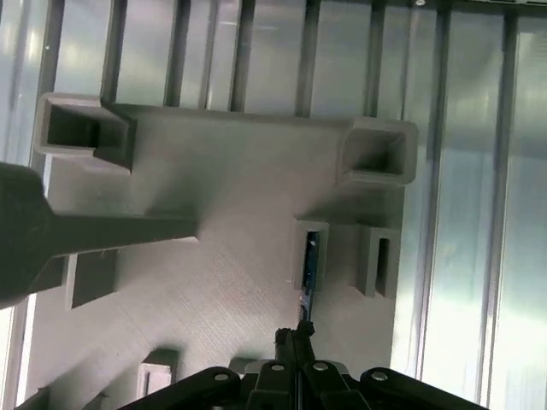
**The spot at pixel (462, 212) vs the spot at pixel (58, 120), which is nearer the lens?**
Pretty sure it's the spot at pixel (58, 120).

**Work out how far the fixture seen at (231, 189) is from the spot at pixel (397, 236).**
Straight line: 0.094 m.

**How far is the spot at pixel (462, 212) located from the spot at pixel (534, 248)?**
Somewhere around 0.046 m.

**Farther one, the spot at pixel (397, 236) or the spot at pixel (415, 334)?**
I think the spot at pixel (415, 334).

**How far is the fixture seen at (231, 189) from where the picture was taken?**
The depth is 0.196 m.

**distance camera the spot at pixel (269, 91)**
I'd say 0.203 m.

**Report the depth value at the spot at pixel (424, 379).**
Depth: 0.194 m.

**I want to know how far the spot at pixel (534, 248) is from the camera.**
I'd say 0.194 m.

